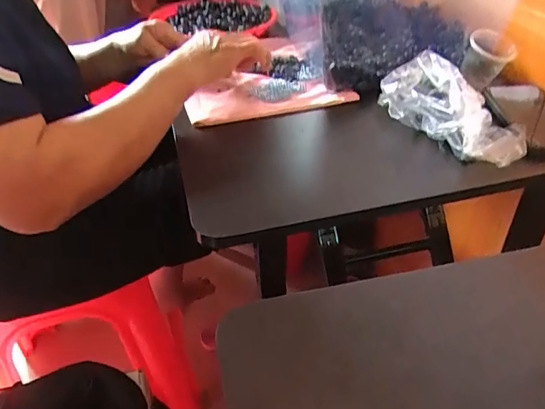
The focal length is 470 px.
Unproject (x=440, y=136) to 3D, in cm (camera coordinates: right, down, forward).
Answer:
(19.8, -7.9, 55.5)

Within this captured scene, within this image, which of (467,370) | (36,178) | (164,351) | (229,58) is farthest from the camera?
(164,351)

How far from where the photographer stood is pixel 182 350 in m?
1.161

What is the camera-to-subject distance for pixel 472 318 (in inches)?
14.61

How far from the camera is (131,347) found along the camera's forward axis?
0.921 m

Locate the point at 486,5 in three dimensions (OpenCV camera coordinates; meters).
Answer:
(0.298, -0.277, 0.656)

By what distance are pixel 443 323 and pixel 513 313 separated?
0.055 metres

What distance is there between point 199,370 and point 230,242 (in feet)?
2.726

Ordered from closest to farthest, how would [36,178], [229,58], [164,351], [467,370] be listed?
[467,370]
[36,178]
[229,58]
[164,351]

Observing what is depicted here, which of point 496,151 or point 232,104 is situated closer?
point 496,151

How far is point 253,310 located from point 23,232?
0.294 metres

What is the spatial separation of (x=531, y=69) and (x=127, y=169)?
559 millimetres

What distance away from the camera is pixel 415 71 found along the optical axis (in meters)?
0.626

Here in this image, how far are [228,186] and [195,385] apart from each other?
786 mm

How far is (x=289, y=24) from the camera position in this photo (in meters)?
0.829

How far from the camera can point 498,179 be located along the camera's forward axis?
525 millimetres

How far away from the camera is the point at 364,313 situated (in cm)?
37.9

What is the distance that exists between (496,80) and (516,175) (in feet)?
0.710

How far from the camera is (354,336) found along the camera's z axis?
1.215 feet

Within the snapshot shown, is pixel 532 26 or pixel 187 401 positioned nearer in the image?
pixel 532 26

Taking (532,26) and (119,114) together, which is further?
(532,26)

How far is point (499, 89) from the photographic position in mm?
684

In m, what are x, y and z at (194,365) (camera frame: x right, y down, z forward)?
(-0.197, 0.406, 1.186)
